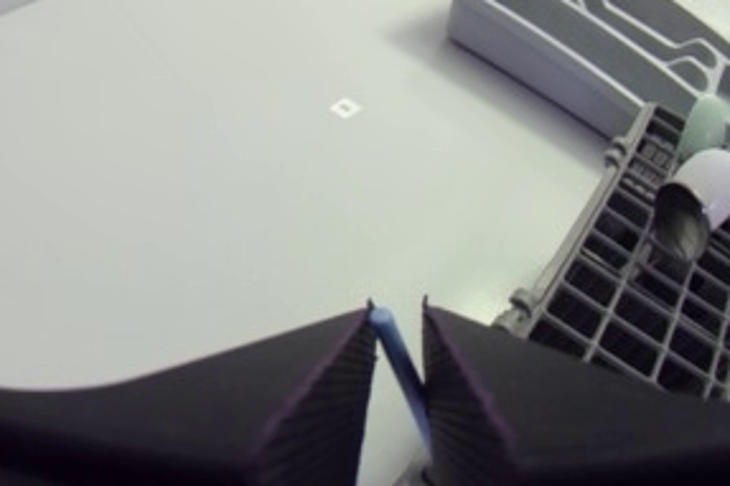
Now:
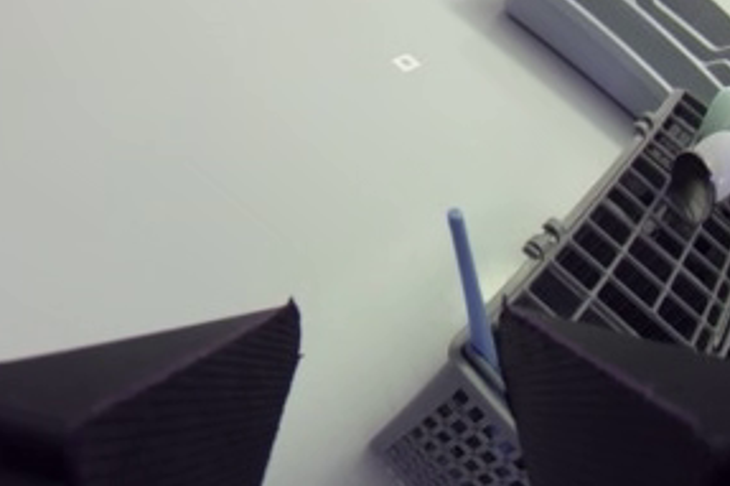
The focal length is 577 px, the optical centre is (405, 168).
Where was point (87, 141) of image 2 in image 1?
[13, 238]
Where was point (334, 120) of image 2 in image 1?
[274, 184]
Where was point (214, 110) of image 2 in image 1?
[144, 189]
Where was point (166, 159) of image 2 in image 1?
[96, 250]
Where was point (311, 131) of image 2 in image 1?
[250, 199]
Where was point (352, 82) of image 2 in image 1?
[290, 138]
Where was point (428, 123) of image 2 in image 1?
[378, 173]
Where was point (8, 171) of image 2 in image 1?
out of view
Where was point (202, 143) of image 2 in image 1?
[133, 228]
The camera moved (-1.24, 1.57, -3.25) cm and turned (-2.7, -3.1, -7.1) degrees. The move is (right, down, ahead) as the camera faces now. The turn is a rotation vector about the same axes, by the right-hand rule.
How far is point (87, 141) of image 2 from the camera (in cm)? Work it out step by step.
Match in image 1: (13, 238)
Lens distortion: too large to triangulate
Depth by eye: about 29.7 cm
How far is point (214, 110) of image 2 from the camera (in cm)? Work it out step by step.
Match in image 1: (144, 189)
Lens distortion: too large to triangulate
Depth by eye: about 34.0 cm
